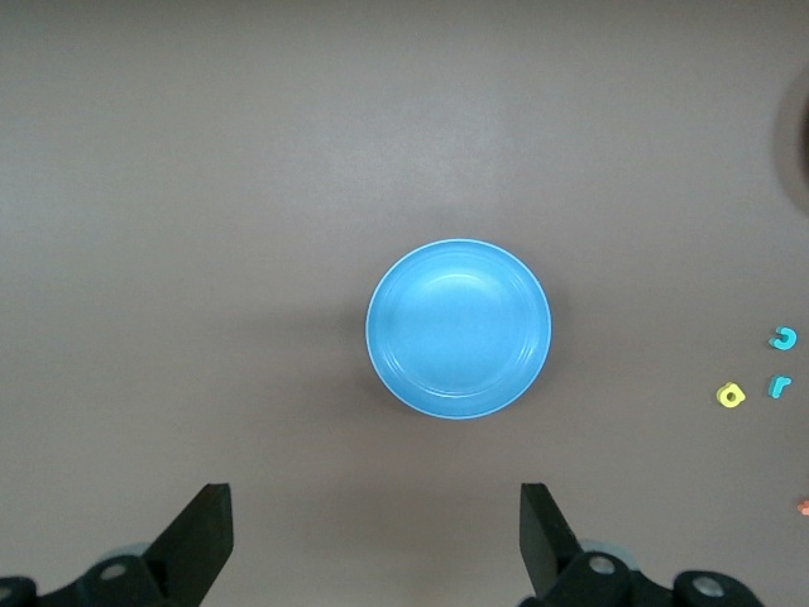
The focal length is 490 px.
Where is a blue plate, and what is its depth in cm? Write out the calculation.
Location: (459, 312)
Edge pixels: (365, 328), (550, 328)
Apparent span = 550 - 365 = 185 px
Physical span: about 19.7 cm
Depth = focal length * physical span / apparent span = 490 * 19.7 / 185 = 52.2 cm
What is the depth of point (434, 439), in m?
0.570
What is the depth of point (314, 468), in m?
0.578
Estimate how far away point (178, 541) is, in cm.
11.7
